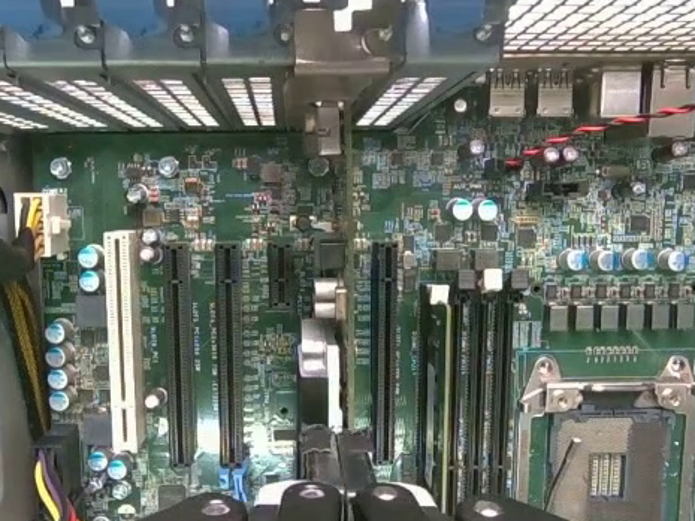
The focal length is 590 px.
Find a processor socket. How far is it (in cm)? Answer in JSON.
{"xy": [606, 465], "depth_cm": 24.5}
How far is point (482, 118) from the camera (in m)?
0.23
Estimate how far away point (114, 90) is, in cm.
14.7
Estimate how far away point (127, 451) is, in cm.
23.9
